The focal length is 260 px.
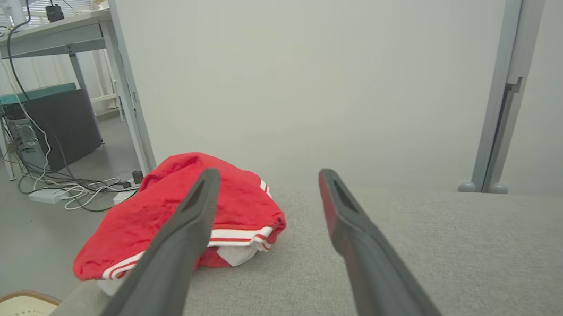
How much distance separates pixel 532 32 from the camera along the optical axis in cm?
51.9

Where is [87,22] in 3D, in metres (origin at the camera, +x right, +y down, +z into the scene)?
(-0.659, -0.463, 0.845)

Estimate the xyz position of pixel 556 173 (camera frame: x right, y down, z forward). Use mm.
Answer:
(661, 36, 604)

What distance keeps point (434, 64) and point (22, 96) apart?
6.419ft

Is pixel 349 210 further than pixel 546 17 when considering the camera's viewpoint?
No

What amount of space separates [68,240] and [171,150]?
24.05 inches

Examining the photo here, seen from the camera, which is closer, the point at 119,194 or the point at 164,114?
the point at 164,114

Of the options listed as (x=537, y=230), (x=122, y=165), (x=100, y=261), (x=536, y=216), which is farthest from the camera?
(x=122, y=165)

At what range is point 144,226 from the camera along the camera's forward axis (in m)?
0.259

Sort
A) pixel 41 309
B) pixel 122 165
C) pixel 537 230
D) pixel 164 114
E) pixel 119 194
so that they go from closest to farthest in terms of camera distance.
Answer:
pixel 537 230, pixel 41 309, pixel 164 114, pixel 119 194, pixel 122 165

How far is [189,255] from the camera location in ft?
0.241

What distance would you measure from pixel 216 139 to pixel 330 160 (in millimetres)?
362

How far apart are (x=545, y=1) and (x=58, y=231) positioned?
1714mm

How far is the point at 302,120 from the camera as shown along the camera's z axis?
72.3cm

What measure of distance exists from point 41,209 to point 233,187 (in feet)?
4.983

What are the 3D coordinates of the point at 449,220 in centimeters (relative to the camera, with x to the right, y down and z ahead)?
(21.9, 8.2, 33.7)

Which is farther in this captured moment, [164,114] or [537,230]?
[164,114]

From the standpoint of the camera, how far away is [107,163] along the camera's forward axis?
1.660 metres

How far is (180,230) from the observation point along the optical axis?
0.242ft

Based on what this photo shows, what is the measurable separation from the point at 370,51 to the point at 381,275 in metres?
0.646

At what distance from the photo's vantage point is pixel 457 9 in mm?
540

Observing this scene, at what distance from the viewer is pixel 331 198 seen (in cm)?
8.7

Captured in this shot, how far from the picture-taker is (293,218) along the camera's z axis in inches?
14.69
